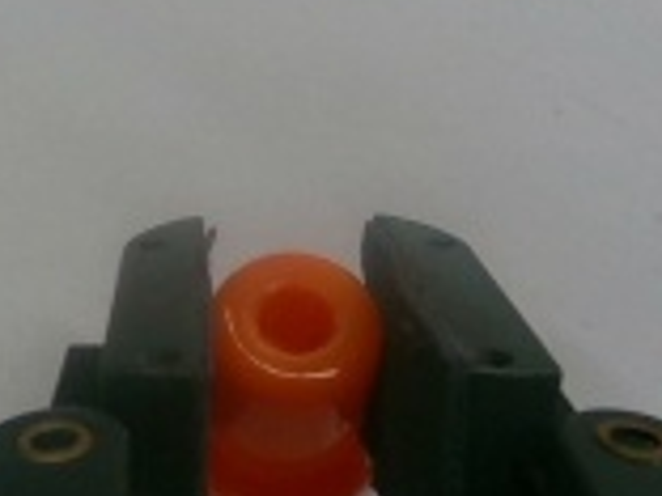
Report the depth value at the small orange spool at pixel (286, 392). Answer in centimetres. 8.9 centimetres
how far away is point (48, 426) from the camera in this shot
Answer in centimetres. 6.8 centimetres
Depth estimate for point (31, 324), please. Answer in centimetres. 13.0 centimetres
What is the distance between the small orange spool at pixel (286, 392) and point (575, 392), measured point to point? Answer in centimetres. 6.2 centimetres
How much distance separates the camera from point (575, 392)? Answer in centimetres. 13.8 centimetres
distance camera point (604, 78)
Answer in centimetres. 17.4 centimetres
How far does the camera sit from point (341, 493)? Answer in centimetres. 9.7 centimetres
